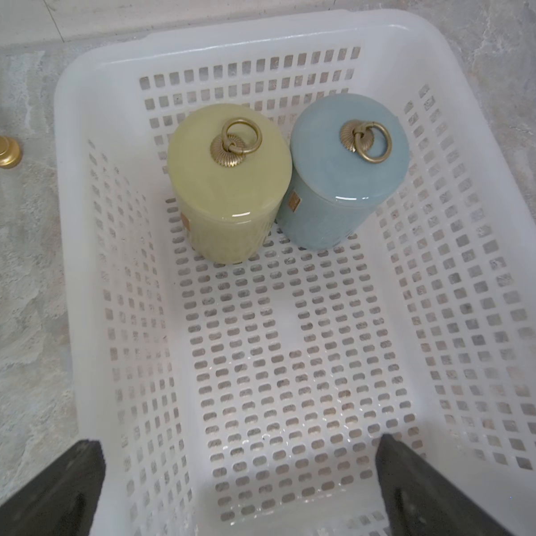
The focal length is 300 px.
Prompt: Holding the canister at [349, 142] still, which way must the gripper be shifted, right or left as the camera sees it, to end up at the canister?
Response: right

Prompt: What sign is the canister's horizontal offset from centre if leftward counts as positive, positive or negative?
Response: negative

